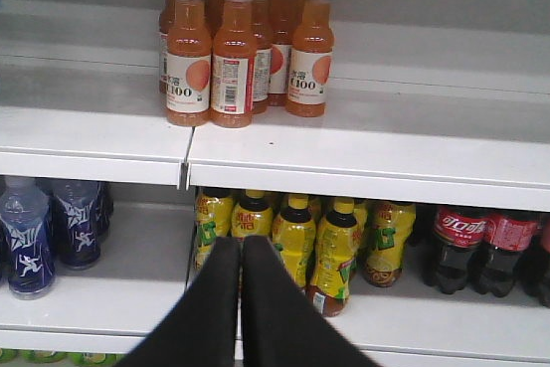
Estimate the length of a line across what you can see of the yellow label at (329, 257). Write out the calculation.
Physical size: about 5.4 cm
Edge pixels: (317, 255), (352, 262)
Apparent size = sqrt((352 - 317)^2 + (262 - 255)^2) = 36 px
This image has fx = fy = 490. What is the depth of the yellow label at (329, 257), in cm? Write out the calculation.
Depth = focal length * physical size / apparent size = 490 * 5.4 / 36 = 73.5 cm
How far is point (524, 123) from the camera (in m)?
0.821
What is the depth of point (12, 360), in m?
0.994
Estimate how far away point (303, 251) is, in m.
0.761
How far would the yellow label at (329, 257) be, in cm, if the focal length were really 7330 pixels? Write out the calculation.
Depth = focal length * physical size / apparent size = 7330 * 5.4 / 36 = 1099.5 cm
